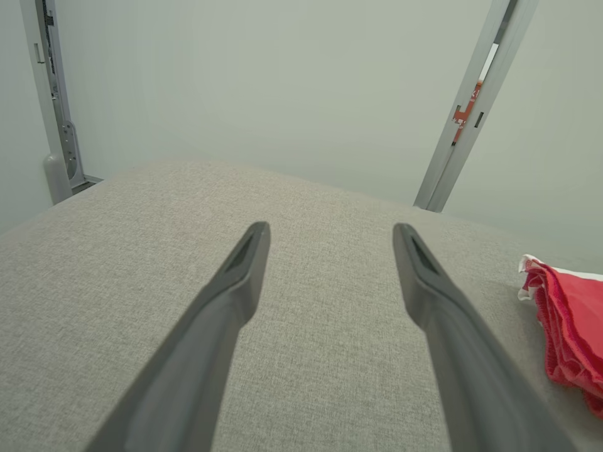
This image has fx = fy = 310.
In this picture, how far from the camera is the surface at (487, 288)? 31.7 cm.
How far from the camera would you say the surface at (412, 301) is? 8.3 cm.
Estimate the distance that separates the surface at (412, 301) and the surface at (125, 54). 92.0 cm.
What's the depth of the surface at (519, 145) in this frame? 65.9 cm.
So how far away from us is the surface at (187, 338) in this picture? 6.7 cm.
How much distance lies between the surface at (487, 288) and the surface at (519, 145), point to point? 51.9 cm.
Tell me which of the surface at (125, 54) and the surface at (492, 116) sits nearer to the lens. The surface at (492, 116).
